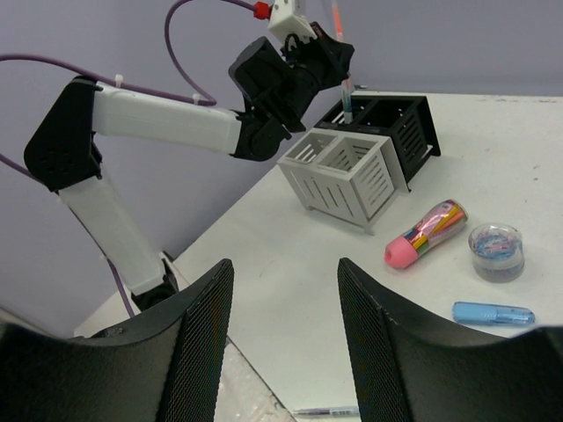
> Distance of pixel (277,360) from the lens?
0.512 metres
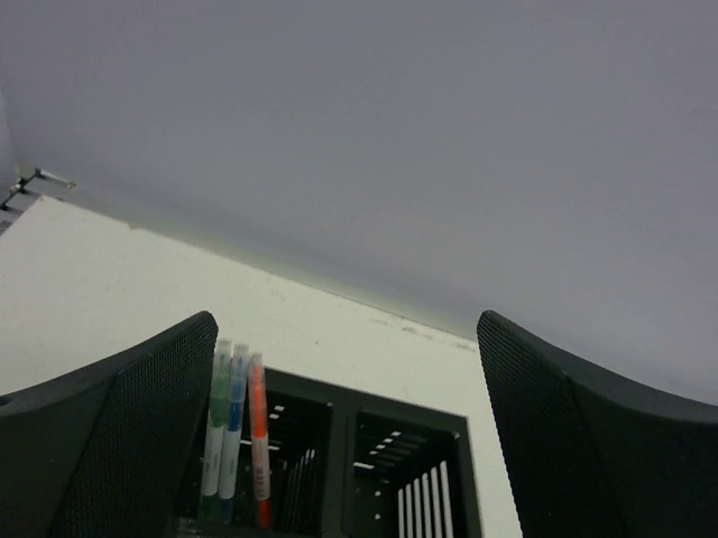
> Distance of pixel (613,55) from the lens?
0.356 metres
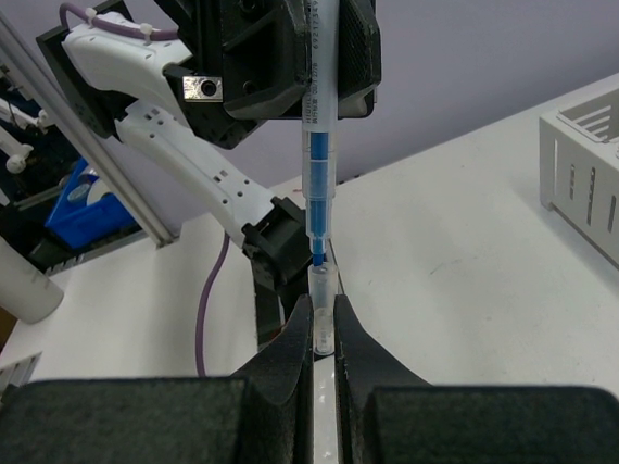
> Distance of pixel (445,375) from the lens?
0.426 metres
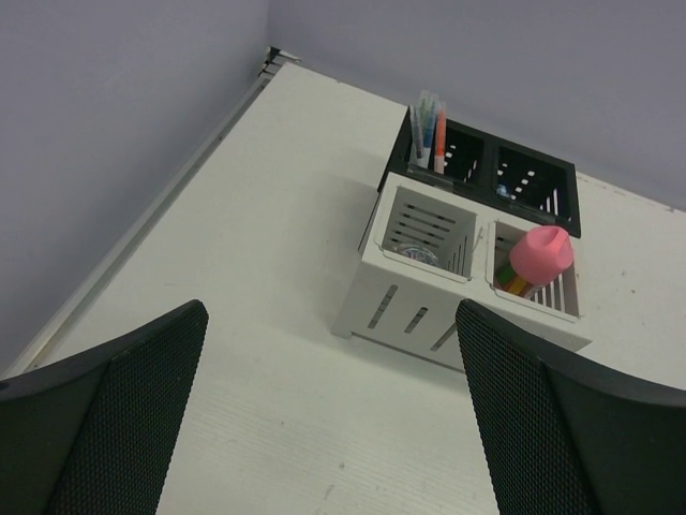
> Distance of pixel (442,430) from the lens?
0.383 metres
